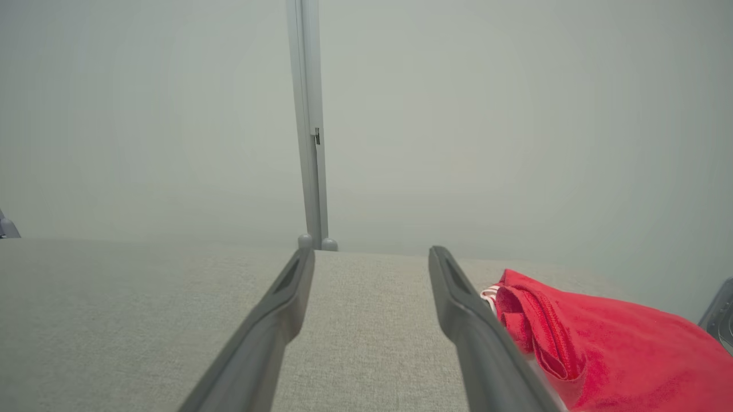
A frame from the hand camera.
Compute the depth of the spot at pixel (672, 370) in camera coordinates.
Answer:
198 millimetres
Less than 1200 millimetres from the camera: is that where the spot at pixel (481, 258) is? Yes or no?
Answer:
yes
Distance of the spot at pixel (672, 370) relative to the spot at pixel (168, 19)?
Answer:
931 millimetres
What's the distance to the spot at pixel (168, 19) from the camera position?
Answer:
578 millimetres
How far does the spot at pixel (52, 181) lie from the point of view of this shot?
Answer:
783 millimetres
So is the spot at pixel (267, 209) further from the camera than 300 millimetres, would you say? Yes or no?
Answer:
yes
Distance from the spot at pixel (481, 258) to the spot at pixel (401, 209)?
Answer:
240 millimetres
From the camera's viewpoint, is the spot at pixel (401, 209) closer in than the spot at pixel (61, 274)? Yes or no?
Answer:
no
